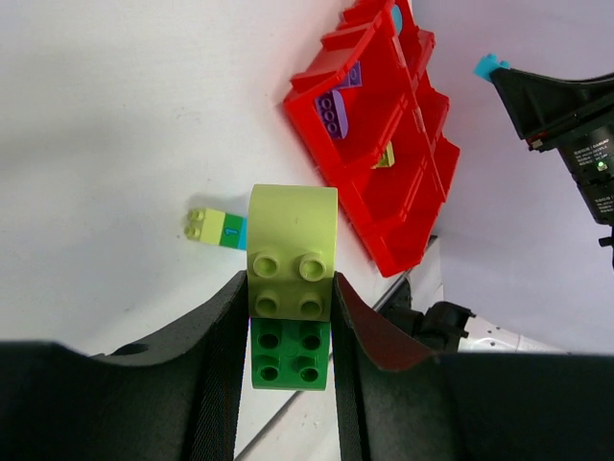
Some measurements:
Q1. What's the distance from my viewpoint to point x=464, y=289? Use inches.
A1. 35.9 inches.

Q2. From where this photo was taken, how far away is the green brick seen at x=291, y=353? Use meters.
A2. 0.143 meters.

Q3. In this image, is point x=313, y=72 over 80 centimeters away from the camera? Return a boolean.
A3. False

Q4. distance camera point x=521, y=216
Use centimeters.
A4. 76.1 centimeters.

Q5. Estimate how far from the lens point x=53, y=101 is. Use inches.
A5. 10.2 inches.

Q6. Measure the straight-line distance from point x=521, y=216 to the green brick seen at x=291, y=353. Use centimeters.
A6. 76.7 centimeters.

